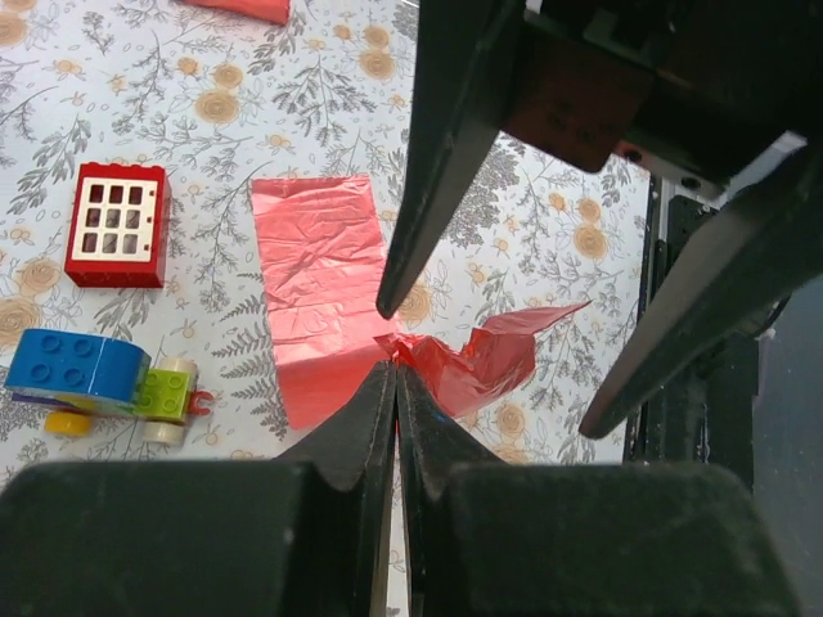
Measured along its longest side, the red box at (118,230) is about 10 cm.
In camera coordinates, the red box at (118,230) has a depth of 39 cm.
